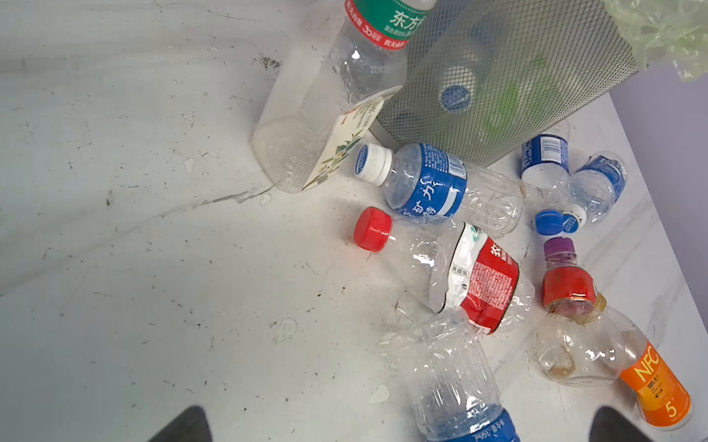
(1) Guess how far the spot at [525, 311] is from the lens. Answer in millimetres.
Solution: 387
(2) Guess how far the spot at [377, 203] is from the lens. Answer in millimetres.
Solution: 349
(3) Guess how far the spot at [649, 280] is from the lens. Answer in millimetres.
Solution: 531
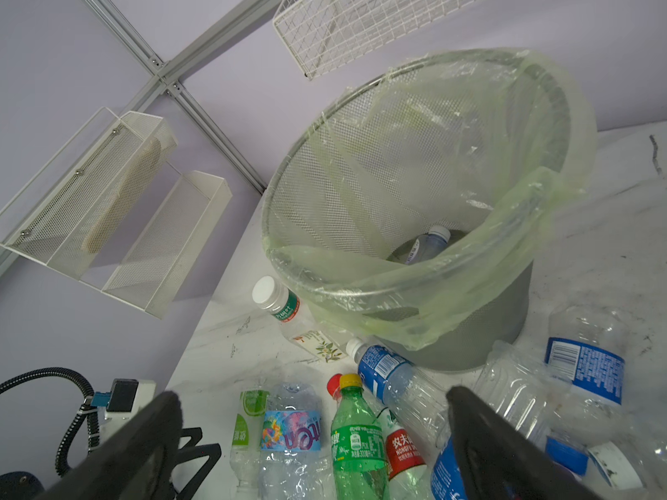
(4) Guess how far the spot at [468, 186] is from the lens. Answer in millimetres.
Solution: 382
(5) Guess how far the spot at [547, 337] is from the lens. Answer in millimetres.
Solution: 374
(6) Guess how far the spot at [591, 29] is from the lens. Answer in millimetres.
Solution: 398
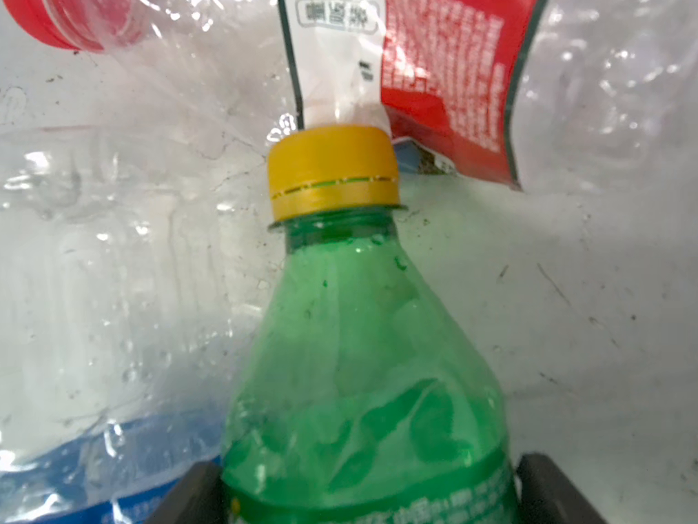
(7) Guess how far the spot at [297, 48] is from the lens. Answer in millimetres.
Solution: 101
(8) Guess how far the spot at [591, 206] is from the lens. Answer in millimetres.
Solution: 119
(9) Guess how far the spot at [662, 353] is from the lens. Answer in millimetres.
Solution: 116
